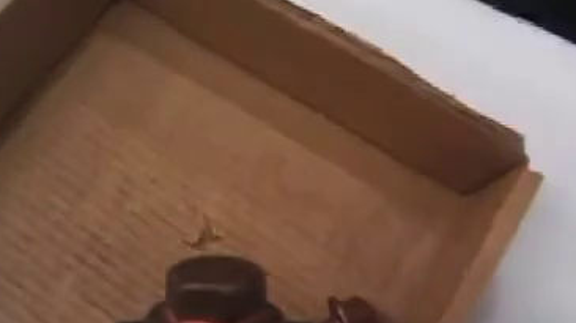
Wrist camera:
Between the box and the coppery hex-head bolt at pixel 210,287, the greater distance from the camera belongs to the box.
Going straight from the box at pixel 137,112 to the coppery hex-head bolt at pixel 210,287 covers 0.16 m.
